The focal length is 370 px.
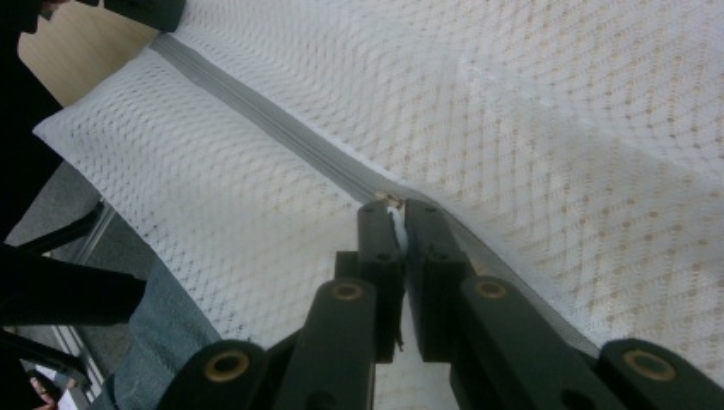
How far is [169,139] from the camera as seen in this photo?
0.670 feet

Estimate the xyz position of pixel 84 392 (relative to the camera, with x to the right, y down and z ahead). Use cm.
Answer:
(-86.7, 58.7, 115.4)

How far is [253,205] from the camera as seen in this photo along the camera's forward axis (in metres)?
0.181

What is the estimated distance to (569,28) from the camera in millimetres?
144

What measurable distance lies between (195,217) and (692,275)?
203mm

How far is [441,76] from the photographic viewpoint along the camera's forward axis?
0.529 ft

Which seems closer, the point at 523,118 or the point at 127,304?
the point at 523,118

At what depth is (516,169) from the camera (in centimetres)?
14.2

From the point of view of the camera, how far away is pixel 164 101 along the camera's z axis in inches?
8.51

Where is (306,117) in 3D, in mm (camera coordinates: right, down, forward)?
(-28, -44, 186)

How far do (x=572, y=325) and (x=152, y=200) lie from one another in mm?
202

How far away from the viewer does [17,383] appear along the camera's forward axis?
103.8 centimetres

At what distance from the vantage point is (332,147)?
6.97 inches

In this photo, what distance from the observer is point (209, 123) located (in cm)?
20.4

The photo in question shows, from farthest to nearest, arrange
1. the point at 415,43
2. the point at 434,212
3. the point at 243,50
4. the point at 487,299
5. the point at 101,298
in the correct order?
the point at 101,298
the point at 243,50
the point at 415,43
the point at 434,212
the point at 487,299

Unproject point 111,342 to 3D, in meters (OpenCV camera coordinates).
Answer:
(-0.788, 0.435, 1.163)

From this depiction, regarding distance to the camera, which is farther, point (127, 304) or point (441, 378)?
point (127, 304)

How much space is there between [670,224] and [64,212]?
1.759m

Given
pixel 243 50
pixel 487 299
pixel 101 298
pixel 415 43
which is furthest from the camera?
pixel 101 298

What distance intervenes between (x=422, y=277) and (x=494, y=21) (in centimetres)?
13.1

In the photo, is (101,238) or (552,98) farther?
(101,238)

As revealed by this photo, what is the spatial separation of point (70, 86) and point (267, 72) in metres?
0.190

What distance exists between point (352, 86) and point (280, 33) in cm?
6.0
